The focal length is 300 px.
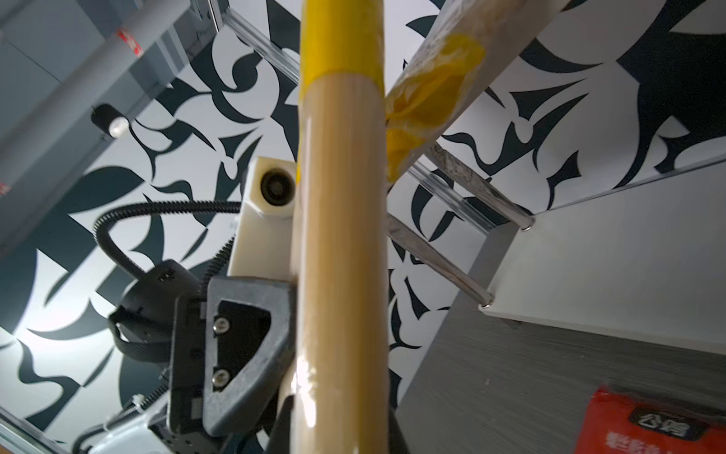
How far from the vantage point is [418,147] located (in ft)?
0.628

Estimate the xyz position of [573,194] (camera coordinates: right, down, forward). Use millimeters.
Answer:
(435, -60, 657)

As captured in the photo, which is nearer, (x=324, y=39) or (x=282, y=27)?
(x=324, y=39)

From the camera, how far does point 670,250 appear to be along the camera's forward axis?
333mm

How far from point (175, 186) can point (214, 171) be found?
0.331 feet

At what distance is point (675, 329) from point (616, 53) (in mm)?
357

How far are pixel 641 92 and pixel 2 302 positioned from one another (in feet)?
4.126

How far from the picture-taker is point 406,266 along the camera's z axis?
863 millimetres

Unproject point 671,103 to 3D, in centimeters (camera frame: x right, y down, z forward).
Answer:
(42.5, -15.8, 45.3)

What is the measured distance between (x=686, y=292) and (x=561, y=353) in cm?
18.5

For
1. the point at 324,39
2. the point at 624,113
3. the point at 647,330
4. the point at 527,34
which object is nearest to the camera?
the point at 324,39

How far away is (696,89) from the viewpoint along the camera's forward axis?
1.404ft

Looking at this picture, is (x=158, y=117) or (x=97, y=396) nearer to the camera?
(x=97, y=396)

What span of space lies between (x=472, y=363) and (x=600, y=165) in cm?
40.9

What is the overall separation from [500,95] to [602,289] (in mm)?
372

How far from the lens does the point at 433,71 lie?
12.9cm

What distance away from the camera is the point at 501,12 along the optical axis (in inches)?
4.97

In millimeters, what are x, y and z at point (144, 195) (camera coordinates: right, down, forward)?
(-547, -73, 735)

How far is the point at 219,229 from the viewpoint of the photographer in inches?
30.04

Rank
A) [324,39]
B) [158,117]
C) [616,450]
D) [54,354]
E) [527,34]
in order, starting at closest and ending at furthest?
[324,39] → [527,34] → [616,450] → [54,354] → [158,117]

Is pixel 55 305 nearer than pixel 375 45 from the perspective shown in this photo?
No

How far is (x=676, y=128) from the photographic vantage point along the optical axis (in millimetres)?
469

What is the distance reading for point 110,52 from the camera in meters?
1.880
